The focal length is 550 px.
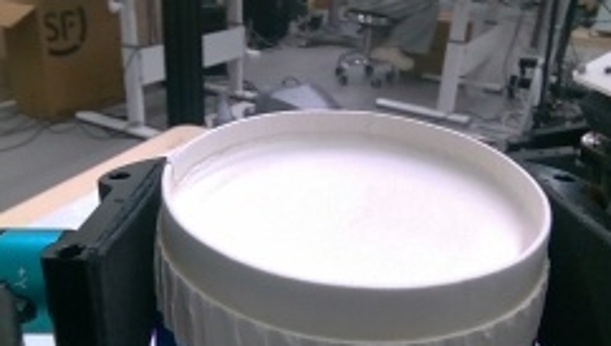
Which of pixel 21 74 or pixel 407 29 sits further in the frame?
pixel 407 29

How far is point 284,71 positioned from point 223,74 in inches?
20.54

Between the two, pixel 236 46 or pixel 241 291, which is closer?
pixel 241 291

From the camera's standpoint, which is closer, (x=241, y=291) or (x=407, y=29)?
(x=241, y=291)

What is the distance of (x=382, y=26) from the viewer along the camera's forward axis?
3342 millimetres

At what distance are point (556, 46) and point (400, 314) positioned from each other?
1.931m

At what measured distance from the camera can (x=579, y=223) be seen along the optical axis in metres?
0.086

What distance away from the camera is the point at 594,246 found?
8.2 cm

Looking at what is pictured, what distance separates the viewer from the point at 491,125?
277.9 cm

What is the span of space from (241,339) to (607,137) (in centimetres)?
34.0

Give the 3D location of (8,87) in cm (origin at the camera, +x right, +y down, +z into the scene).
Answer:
(-152.2, -44.0, 276.1)

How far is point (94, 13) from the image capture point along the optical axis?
253.3 cm

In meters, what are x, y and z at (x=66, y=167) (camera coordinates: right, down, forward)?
(-0.931, -0.019, 2.102)

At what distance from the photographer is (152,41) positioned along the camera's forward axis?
238.0cm

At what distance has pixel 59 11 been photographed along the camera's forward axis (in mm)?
2386

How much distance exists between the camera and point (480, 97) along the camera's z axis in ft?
10.638

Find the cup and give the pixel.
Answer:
(357,205)
